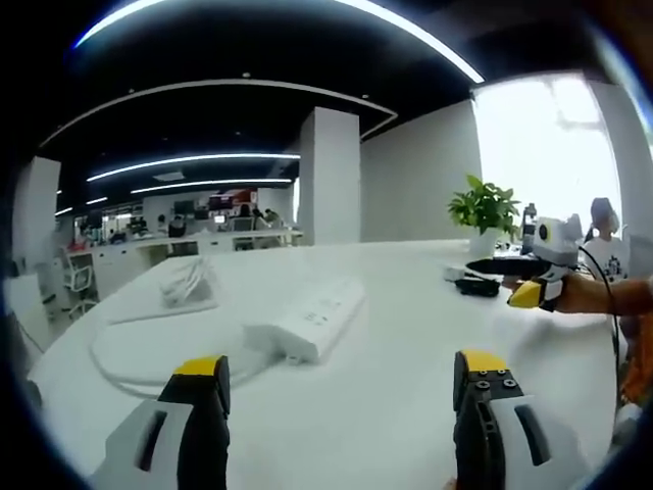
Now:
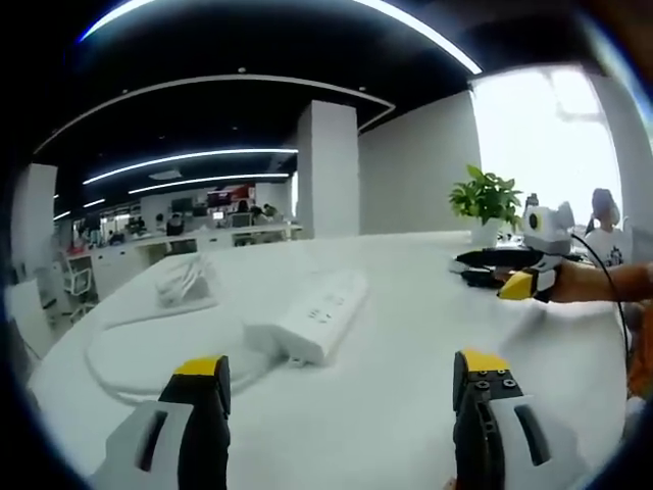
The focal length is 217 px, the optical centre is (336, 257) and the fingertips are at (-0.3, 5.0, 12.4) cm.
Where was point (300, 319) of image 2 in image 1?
[298, 321]
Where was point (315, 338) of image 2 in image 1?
[312, 339]
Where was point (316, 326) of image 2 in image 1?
[313, 327]
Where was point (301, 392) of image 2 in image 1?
[297, 388]
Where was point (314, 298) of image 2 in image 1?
[312, 302]
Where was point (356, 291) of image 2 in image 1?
[353, 296]
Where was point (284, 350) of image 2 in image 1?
[281, 349]
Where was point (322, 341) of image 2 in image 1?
[319, 342]
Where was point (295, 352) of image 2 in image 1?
[292, 351]
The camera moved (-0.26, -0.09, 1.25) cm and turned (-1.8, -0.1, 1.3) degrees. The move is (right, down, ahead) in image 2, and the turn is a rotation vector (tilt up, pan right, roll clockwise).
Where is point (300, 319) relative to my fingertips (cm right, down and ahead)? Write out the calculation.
In image 1: (298, 321)
Lens distortion: small
Without the rotation = (298, 321) rotated by (1.8, 0.1, -1.3) degrees = (300, 314)
Shift in y = 314 − 319 = -5 px, too small to triangulate
Depth by eye ≈ 20.3 cm
Right of the camera ≈ -3.5 cm
Down from the camera ≈ 6.0 cm
From the fingertips = (right, down, depth) − fingertips = (-3.5, 6.0, 20.3) − (-0.3, 5.0, 12.4) = (-3.2, 1.0, 7.9) cm
Between the fingers? no
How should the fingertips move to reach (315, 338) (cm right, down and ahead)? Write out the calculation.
In image 1: (312, 339)
Lens distortion: small
Without the rotation = (312, 339) rotated by (1.8, 0.1, -1.3) degrees = (314, 332)
Shift in y = 332 − 338 = -6 px, too small to triangulate
Depth by eye ≈ 18.0 cm
Right of the camera ≈ -1.8 cm
Down from the camera ≈ 7.1 cm
From the fingertips = (right, down, depth) − fingertips = (-1.8, 7.1, 18.0) − (-0.3, 5.0, 12.4) = (-1.5, 2.1, 5.6) cm
Between the fingers? no
